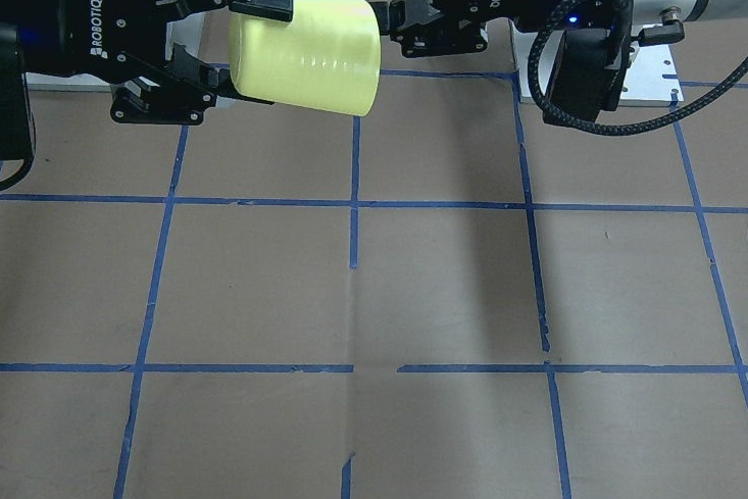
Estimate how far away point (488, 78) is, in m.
1.09
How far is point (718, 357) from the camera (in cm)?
87.4
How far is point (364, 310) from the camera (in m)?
0.89
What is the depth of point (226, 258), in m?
0.92
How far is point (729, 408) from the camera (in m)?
0.85
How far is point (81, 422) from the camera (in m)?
0.80
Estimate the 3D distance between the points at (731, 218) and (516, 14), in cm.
67.5
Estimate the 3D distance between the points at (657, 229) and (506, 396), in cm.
33.3
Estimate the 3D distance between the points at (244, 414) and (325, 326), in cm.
14.2
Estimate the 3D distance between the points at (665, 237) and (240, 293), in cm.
57.2
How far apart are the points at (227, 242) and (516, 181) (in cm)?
40.7
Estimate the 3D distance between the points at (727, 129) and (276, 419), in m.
0.78
